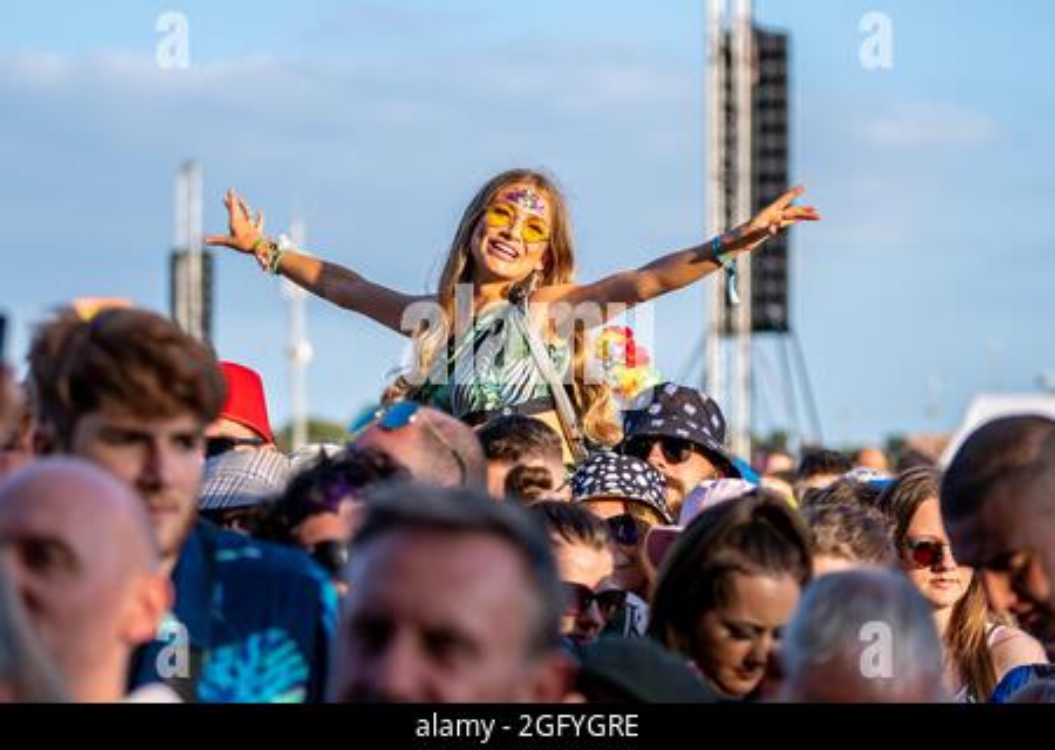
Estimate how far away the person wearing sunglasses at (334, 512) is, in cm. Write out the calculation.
Edge pixels: (369, 447), (299, 549)
Physical size ≈ 22.4 cm
Apparent size = √((369 - 299)² + (549 - 447)²) = 124 px
Focal length ≈ 2650 px
Depth = focal length · physical size / apparent size = 2650 · 22.4 / 124 = 478.7 cm
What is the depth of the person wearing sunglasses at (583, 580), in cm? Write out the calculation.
Edge pixels: (561, 499), (598, 637)
Physical size ≈ 32.7 cm
Apparent size = √((598 - 561)² + (637 - 499)²) = 143 px
Depth = focal length · physical size / apparent size = 2650 · 32.7 / 143 = 606.0 cm
